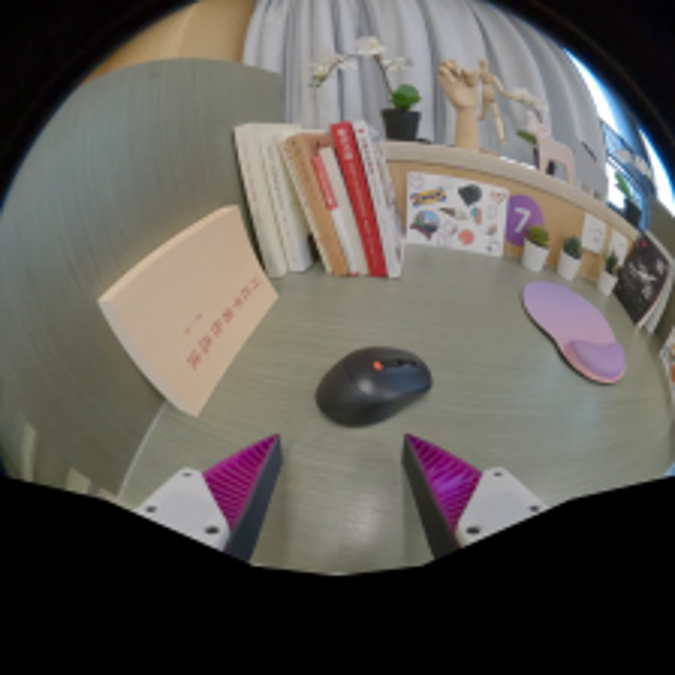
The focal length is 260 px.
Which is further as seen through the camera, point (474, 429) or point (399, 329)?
point (399, 329)

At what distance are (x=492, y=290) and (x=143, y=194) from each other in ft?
1.604

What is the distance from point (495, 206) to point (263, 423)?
541mm

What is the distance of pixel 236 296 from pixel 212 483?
0.255 meters

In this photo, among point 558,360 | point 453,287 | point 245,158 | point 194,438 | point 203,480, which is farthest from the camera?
point 453,287

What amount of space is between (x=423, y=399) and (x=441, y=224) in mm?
380

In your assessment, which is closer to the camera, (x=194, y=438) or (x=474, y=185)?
(x=194, y=438)

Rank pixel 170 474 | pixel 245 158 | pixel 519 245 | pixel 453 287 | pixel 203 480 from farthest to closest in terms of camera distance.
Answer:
pixel 519 245 > pixel 453 287 > pixel 245 158 > pixel 170 474 > pixel 203 480

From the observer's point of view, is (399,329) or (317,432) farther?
(399,329)

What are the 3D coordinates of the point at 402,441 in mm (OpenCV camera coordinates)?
(55, 90, 210)

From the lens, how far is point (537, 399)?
217 millimetres

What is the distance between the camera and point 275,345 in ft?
1.019

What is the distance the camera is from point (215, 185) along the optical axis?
278mm

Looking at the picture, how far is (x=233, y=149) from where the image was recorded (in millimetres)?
283

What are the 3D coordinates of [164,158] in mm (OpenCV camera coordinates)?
(-187, -192, 181)

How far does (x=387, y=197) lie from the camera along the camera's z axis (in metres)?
0.354

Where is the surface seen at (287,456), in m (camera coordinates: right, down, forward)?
(-0.043, 0.102, 0.206)

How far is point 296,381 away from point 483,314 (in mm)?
262

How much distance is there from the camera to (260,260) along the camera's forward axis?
1.373 ft

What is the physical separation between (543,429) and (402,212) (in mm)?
449

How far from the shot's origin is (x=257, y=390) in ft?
0.859

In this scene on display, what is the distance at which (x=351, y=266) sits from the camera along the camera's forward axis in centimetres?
40.1

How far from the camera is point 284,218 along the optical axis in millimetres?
371
